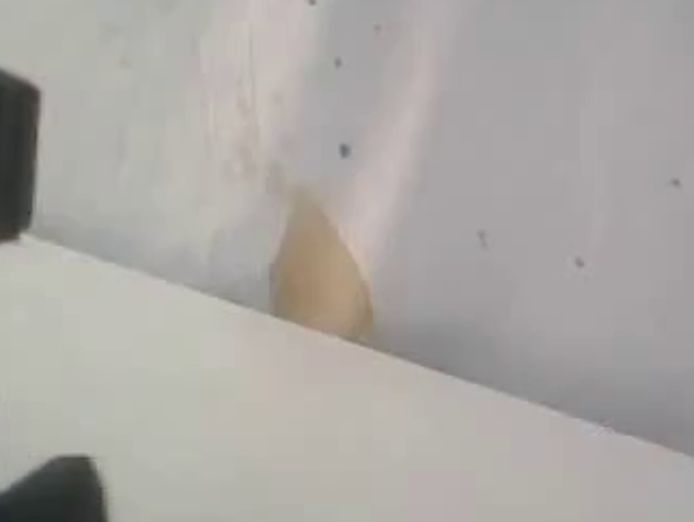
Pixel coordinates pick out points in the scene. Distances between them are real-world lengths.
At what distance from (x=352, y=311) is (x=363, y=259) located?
1.92 inches

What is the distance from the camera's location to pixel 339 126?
0.78 meters

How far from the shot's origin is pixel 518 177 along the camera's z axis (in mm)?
692

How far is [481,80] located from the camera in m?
0.69

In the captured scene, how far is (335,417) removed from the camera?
28.58 inches

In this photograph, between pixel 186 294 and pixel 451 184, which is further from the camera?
pixel 186 294

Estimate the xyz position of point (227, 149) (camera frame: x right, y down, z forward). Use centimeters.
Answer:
(-9.6, -9.0, 87.5)

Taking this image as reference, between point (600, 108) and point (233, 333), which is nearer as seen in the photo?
point (600, 108)

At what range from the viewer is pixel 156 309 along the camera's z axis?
930 mm

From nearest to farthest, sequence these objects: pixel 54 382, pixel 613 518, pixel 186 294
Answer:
pixel 613 518
pixel 54 382
pixel 186 294

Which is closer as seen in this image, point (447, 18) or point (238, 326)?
point (447, 18)

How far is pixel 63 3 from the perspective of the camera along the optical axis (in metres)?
0.94

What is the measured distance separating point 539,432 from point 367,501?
128 millimetres

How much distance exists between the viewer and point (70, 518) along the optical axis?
10.7 cm

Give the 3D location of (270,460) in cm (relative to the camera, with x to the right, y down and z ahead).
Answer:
(-4.9, 12.7, 68.3)

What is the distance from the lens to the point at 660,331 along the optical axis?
0.65m

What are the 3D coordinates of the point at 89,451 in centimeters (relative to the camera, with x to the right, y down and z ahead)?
(-16.7, 12.5, 71.2)

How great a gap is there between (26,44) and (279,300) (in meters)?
0.33

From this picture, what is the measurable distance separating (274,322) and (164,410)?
156 millimetres

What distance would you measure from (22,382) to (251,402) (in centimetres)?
17.9

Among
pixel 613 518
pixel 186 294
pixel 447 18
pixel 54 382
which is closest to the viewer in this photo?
pixel 613 518

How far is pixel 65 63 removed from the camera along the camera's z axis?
0.96 metres

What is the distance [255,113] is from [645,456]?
39.9 cm
